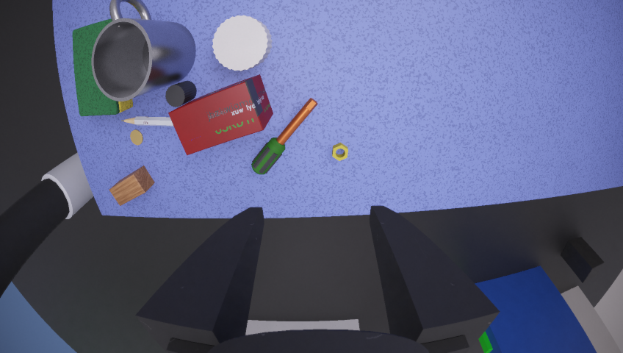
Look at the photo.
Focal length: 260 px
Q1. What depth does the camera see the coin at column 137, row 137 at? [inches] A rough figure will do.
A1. 11

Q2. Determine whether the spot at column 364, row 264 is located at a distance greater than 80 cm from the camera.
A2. Yes.

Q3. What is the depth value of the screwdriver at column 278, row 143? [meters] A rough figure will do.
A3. 0.26

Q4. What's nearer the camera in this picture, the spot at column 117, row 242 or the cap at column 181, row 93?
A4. cap at column 181, row 93

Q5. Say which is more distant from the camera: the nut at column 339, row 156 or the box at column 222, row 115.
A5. nut

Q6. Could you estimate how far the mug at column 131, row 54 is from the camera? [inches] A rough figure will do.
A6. 8

